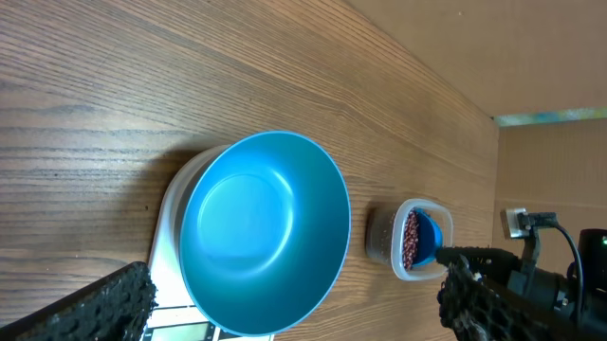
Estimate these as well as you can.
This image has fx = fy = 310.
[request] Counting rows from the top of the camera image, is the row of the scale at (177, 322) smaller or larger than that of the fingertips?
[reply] The row number is larger for the scale at (177, 322).
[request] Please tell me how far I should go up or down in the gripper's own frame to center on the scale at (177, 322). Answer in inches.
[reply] For the arm to point straight at the scale at (177, 322), its up/down shift in the tool frame is 6.9 in down.
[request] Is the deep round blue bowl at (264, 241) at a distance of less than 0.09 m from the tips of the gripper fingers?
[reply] no
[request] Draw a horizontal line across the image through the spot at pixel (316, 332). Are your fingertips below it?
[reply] No.
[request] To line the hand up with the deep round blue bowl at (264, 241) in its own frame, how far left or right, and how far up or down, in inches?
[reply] It's 1.6 in to the left and 5.2 in down in the gripper's frame.
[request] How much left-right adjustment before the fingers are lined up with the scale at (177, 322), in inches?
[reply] Estimate: 4.6 in to the left.
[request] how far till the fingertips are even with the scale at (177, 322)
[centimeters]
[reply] The scale at (177, 322): 12.0 cm.
